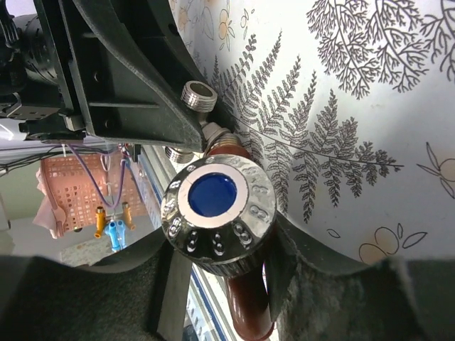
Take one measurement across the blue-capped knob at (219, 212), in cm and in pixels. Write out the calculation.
True size ~ 3.5 cm
Endpoints: (164, 196), (270, 227)
Size in the image = sqrt((270 - 164)**2 + (227 - 196)**2) = 110 px
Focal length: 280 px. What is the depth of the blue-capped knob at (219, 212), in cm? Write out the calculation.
Depth = focal length * true size / size in the image = 280 * 3.5 / 110 = 8.9 cm
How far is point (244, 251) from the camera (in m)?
0.088
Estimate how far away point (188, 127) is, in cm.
15.6
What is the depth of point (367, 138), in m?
0.101
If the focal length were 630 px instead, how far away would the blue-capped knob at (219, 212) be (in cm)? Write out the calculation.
Depth = focal length * true size / size in the image = 630 * 3.5 / 110 = 20.0 cm
